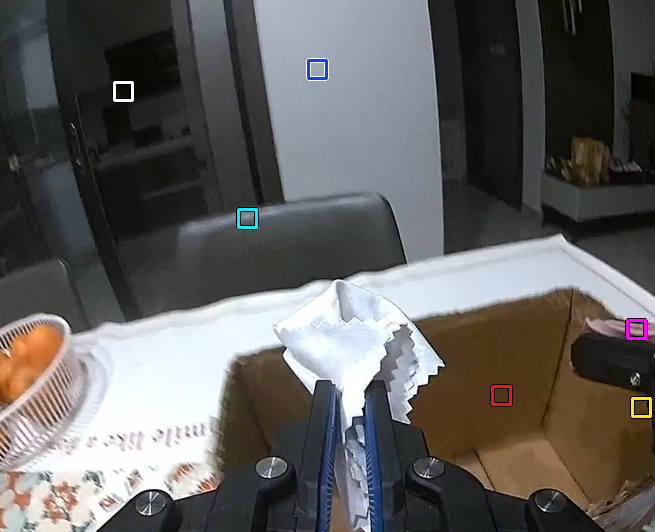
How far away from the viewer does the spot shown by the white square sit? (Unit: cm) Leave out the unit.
288.2
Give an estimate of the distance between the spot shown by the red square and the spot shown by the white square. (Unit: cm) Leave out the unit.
363.7
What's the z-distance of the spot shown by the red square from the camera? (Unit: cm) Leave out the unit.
25.8
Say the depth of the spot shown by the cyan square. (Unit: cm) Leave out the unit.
61.9
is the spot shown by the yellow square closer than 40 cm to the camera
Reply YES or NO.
YES
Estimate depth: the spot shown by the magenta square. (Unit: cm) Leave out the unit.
11.7
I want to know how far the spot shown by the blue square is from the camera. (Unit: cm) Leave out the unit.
119.4
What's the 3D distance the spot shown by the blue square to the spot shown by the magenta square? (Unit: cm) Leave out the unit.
128.1
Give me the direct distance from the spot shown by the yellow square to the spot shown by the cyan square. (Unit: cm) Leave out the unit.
57.2
